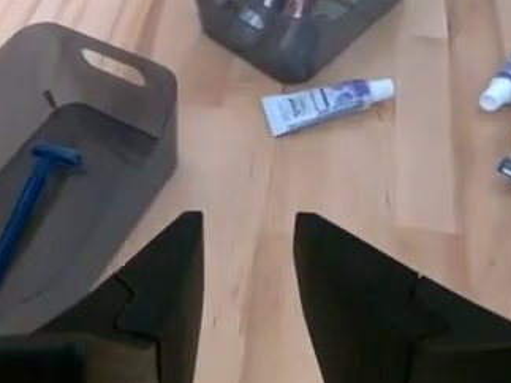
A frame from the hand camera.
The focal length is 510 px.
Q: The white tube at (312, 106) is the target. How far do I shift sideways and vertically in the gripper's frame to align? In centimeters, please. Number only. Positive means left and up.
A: [-7.3, -5.0]
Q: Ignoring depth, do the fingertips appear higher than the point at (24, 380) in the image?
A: yes
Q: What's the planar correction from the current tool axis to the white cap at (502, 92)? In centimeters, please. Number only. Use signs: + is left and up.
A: [-21.8, -3.7]
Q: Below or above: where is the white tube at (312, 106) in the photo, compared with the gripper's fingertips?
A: above
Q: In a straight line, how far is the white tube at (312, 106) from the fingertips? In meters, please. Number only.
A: 0.308
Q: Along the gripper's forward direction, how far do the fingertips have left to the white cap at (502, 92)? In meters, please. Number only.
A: 0.288
